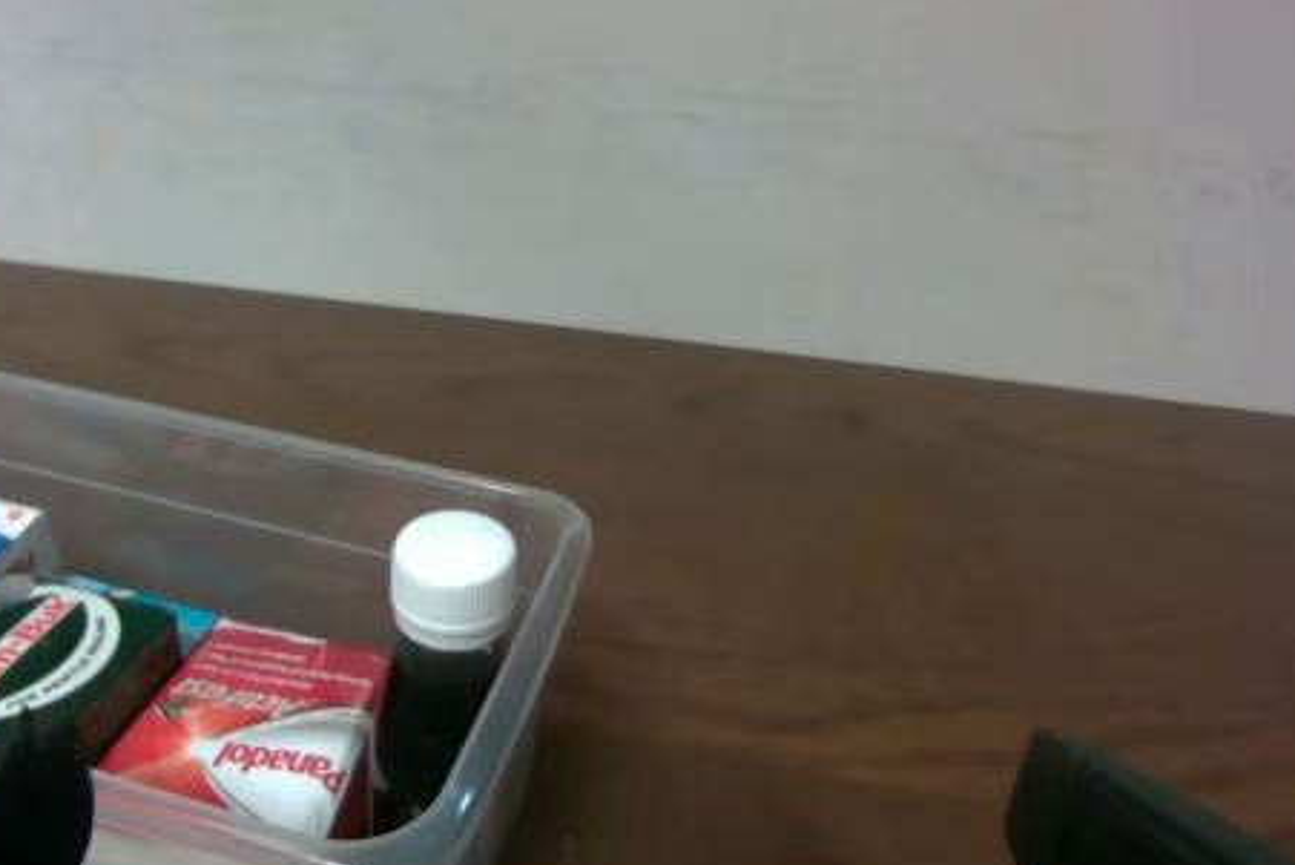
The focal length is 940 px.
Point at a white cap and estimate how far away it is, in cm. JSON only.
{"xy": [457, 550], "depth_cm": 21.5}
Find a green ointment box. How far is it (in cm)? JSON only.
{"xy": [70, 650], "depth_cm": 26.1}
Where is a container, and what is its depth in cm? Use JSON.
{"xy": [222, 515], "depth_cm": 30.9}
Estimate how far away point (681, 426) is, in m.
0.510
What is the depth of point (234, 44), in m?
0.545
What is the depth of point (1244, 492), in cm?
49.0
